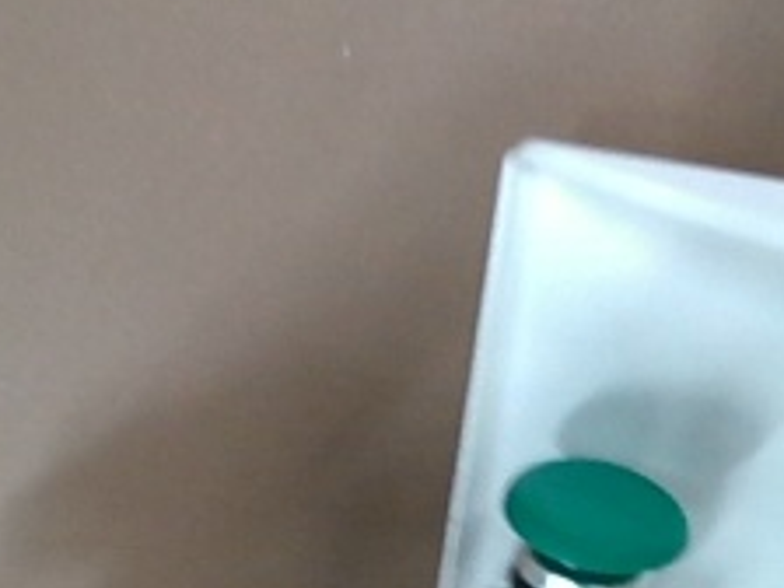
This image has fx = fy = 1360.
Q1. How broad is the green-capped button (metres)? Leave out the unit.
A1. 0.037

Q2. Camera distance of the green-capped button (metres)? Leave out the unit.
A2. 0.280

